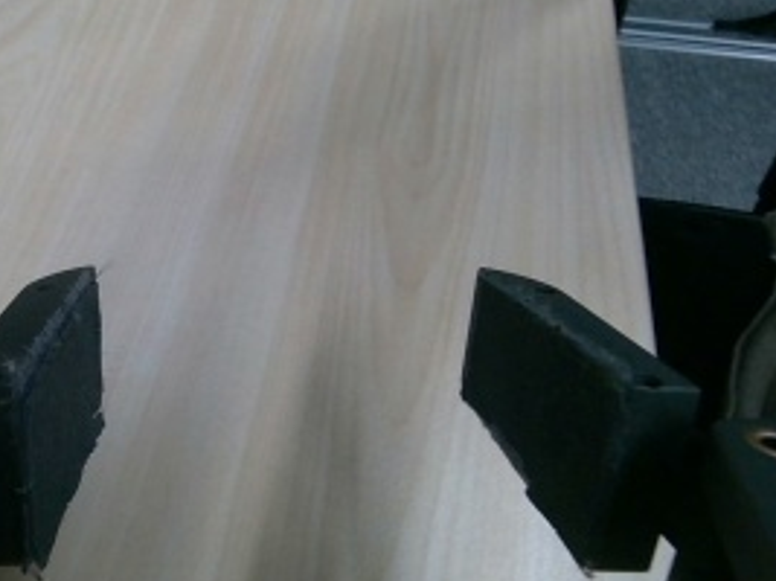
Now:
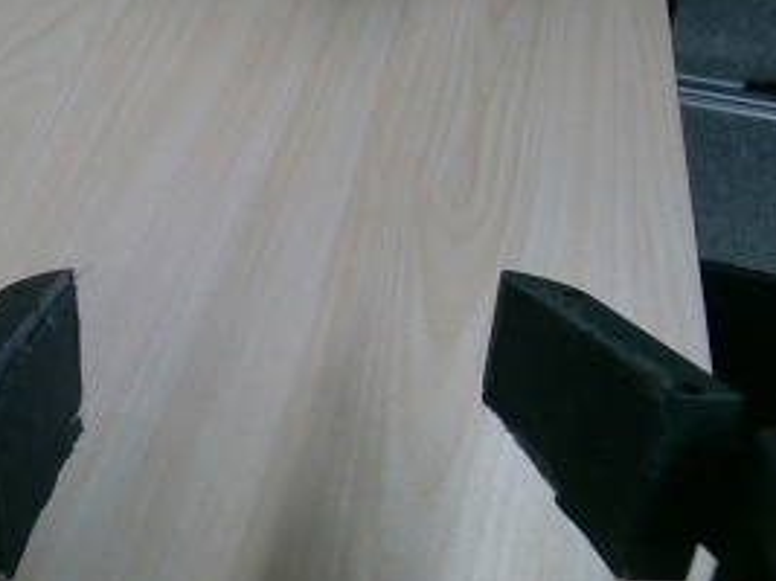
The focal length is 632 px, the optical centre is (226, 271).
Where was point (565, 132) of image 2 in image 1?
[514, 89]
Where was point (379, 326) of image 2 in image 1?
[349, 281]
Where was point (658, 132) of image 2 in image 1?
[600, 83]
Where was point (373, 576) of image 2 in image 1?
[353, 499]
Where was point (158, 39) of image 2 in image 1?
[128, 27]
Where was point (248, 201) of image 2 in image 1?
[223, 176]
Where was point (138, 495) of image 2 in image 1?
[141, 447]
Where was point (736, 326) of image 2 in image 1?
[693, 260]
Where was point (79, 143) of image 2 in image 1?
[62, 134]
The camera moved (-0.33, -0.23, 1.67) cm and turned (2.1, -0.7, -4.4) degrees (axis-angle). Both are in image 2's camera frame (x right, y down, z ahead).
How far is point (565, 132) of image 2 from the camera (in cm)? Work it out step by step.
Match in image 1: (514, 89)
Lens distortion: small
Without the rotation = (514, 89) rotated by (-2.1, 0.7, 4.4) degrees = (533, 136)
Parallax in x = 533 - 565 = -32 px
Pixels from centre = 533 - 226 = 307 px
Depth = (focal length · move right - pixels from centre · move ahead) / parallax = (632 · (-0.33) - 307 · 1.67) / (-32) = (-208.56 - 512.69) / (-32) = -721.25 / (-32) = 22.5 cm
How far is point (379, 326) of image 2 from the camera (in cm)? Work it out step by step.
Match in image 1: (349, 281)
Lens distortion: small
Without the rotation = (349, 281) rotated by (-2.1, 0.7, 4.4) degrees = (355, 314)
Parallax in x = 355 - 379 = -24 px
Pixels from centre = 355 - 226 = 129 px
Depth = (focal length · move right - pixels from centre · move ahead) / parallax = (632 · (-0.33) - 129 · 1.67) / (-24) = (-208.56 - 215.43) / (-24) = -423.99 / (-24) = 17.7 cm
